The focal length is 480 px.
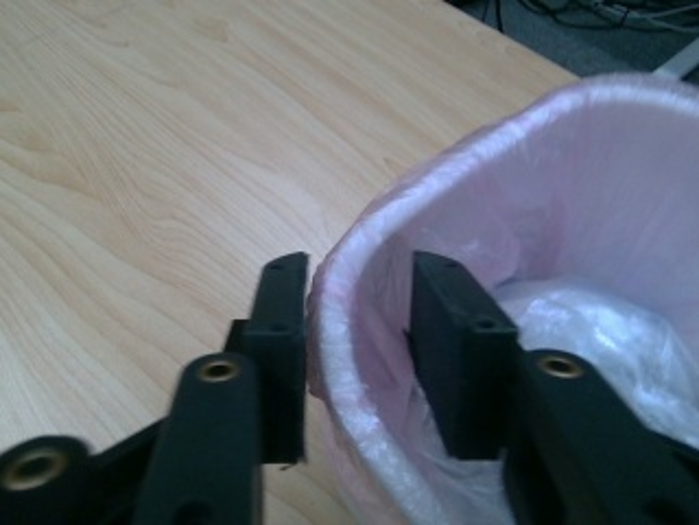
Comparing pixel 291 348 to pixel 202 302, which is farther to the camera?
pixel 202 302

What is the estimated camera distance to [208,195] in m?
0.288

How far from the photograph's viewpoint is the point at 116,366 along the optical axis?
228 millimetres

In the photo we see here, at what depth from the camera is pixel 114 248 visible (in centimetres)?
26.3

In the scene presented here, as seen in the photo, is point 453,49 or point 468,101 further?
point 453,49

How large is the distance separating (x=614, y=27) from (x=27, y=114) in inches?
70.57

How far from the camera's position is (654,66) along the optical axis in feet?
4.878

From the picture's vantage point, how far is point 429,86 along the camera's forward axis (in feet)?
1.184

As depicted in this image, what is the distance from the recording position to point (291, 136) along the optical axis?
0.321 m

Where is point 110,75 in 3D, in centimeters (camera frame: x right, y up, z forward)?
(-17.6, 13.8, 33.7)

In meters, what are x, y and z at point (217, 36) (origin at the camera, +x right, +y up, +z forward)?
(-0.106, 0.181, 0.372)

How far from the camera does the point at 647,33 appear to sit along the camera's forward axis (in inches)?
62.09

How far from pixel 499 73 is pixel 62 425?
37.4cm

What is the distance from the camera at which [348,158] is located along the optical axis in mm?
315

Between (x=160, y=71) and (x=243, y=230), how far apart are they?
0.162m

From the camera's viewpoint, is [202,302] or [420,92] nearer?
[202,302]

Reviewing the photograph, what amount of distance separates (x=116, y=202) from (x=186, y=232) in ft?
0.166
